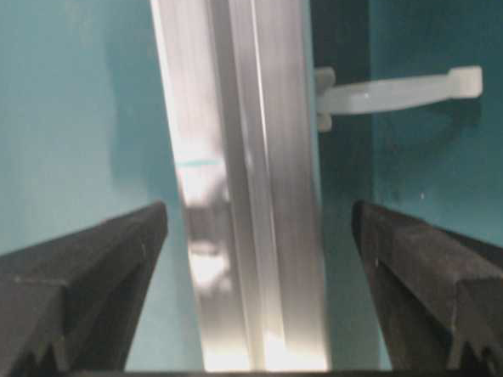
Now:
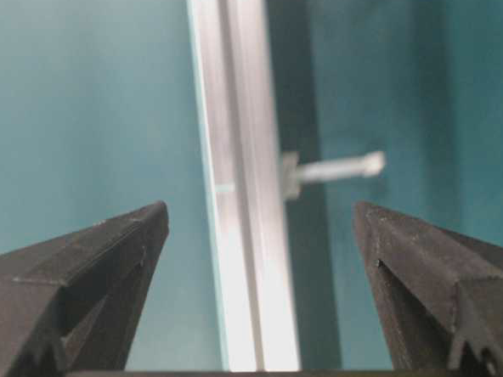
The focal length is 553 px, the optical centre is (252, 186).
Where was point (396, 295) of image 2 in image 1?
on the gripper
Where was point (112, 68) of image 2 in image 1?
out of view
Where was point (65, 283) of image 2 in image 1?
on the gripper
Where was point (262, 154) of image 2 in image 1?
[280, 94]
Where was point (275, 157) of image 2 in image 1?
[307, 101]
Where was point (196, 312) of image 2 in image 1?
[163, 300]
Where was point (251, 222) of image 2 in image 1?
[255, 220]
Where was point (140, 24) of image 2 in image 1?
out of view
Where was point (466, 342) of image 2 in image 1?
on the gripper
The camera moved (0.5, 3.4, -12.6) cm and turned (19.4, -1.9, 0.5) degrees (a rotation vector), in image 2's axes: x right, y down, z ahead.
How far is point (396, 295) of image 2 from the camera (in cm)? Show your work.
Match in image 1: it moves with the camera, so can't triangulate
Depth: about 12.7 cm
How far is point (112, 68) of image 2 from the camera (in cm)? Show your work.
Match in image 1: out of view, so can't triangulate
Depth: about 29.2 cm
